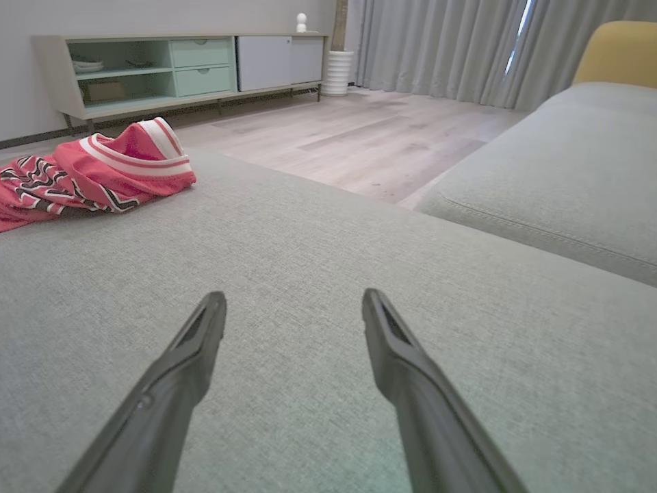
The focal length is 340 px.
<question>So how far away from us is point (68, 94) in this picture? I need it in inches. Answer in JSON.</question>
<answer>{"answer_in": 62.0}</answer>
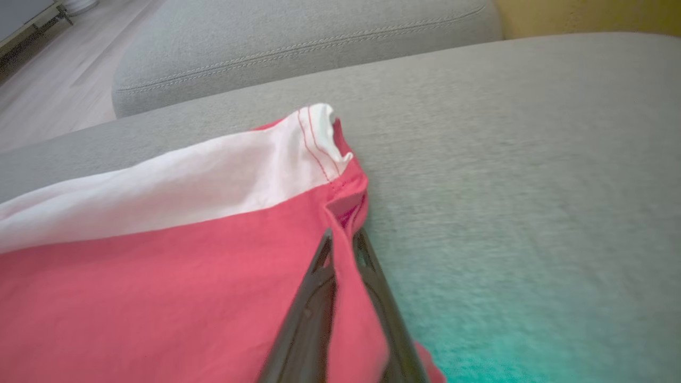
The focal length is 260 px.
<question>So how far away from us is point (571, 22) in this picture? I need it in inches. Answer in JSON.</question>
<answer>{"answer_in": 11.2}</answer>
